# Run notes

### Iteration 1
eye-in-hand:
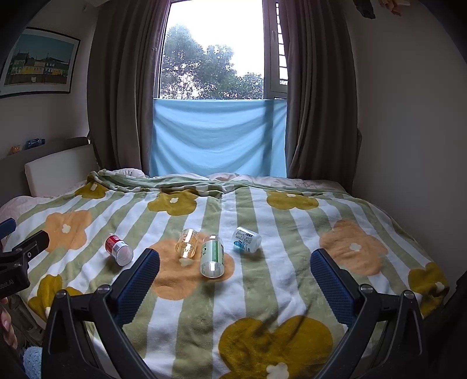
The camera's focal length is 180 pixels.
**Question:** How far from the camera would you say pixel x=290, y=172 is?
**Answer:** about 125.2 cm

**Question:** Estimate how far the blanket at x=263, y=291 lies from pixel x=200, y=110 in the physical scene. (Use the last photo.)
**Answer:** about 126.8 cm


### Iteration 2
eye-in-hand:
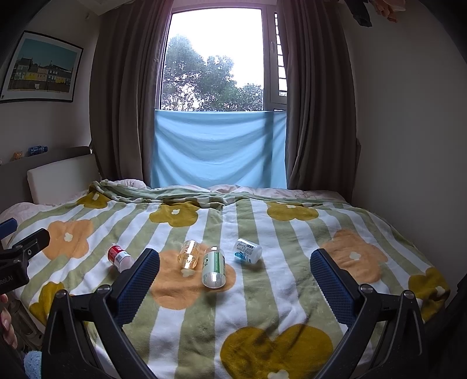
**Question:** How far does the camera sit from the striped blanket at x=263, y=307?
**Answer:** about 36.3 cm

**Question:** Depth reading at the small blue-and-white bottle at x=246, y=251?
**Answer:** about 52.2 cm

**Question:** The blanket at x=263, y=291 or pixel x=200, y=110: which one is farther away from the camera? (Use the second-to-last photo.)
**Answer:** pixel x=200, y=110

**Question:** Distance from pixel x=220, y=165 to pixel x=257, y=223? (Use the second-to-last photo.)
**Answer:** about 81.0 cm

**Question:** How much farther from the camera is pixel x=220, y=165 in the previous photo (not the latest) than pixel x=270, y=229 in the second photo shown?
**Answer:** 68.1 cm

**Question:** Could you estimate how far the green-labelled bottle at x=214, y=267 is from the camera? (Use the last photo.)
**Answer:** about 42.7 cm

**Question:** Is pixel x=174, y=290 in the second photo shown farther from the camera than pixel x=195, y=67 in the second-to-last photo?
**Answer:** nope

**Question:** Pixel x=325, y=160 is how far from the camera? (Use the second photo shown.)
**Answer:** about 120.3 cm

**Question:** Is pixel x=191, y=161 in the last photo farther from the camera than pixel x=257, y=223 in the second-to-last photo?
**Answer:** yep

